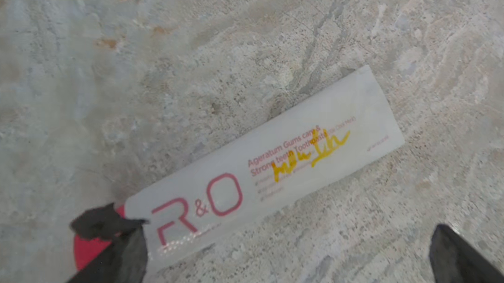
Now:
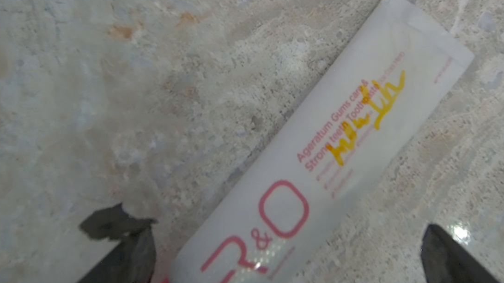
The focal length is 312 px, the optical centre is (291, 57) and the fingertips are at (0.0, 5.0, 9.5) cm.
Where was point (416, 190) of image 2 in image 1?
[344, 156]
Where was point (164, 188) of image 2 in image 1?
[143, 159]
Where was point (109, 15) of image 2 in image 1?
[97, 31]
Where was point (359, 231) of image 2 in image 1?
[299, 188]
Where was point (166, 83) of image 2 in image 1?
[143, 80]
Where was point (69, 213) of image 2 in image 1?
[69, 181]
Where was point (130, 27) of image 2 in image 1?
[114, 39]
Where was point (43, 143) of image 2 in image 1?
[49, 129]
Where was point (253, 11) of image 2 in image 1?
[211, 23]
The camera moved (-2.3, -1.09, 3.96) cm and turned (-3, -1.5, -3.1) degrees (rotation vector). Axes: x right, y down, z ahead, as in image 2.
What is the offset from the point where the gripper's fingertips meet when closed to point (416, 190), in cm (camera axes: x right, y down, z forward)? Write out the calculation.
Match in image 1: (344, 156)
Lens distortion: small
With the camera's turn undone = (344, 156) rotated by (3, 1.5, 3.1) degrees = (347, 142)
Disparity in x = 347 - 416 = -69 px
Pixels from centre = 347 - 291 = 56 px
Depth = (focal length * move right - pixels from centre * move ahead) / disparity = (312 * (-2.3) - 56 * 3.96) / (-69) = (-717.6 - 221.76) / (-69) = -939.36 / (-69) = 13.6 cm
Right of the camera ≈ 5.5 cm
Down from the camera ≈ 5.4 cm
From the fingertips = (right, down, depth) - fingertips = (5.5, 5.4, 13.6) - (0.0, 5.0, 9.5) = (5.5, 0.4, 4.1) cm
Between the fingers? no
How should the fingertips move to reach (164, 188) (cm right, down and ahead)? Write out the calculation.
Match in image 1: (143, 159)
Lens distortion: small
With the camera's turn undone = (143, 159) rotated by (3, 1.5, 3.1) degrees = (150, 132)
Disparity in y = 132 - 188 = -56 px
Pixels from centre = 132 - 57 = 75 px
Depth = (focal length * move down - pixels from centre * move ahead) / disparity = (312 * (-1.09) - 75 * 3.96) / (-56) = (-340.08 - 297) / (-56) = -637.08 / (-56) = 11.4 cm
Right of the camera ≈ -4.7 cm
Down from the camera ≈ 4.5 cm
From the fingertips = (right, down, depth) - fingertips = (-4.7, 4.5, 11.4) - (0.0, 5.0, 9.5) = (-4.7, -0.5, 1.9) cm
Between the fingers? no
